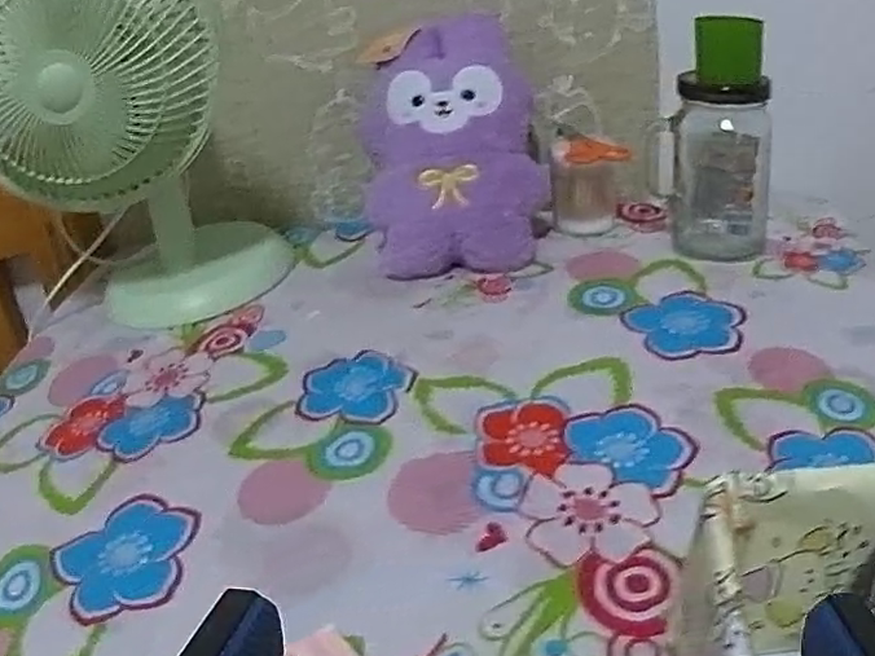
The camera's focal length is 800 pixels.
### If the robot picked up the green desk fan at <82, 52> and carried it over to the purple plush toy at <456, 192>, would it move up or down in the image? Return JSON.
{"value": "down"}

### What depth direction, closer to the camera or farther from it, takes the purple plush toy at <456, 192> to the fabric basket at <779, 542>? Return JSON.
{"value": "closer"}

### Keeping the green desk fan at <82, 52> where it is, which way must the fabric basket at <779, 542> be moved to reach it, right or left? Return JSON.
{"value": "left"}

### The purple plush toy at <456, 192> stays put; if you carried the green desk fan at <82, 52> there, would you move it right or left across the image? Return JSON.
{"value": "right"}

### For reaching the green lid at <729, 40>, does the purple plush toy at <456, 192> go up or down in the picture? Return JSON.
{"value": "up"}

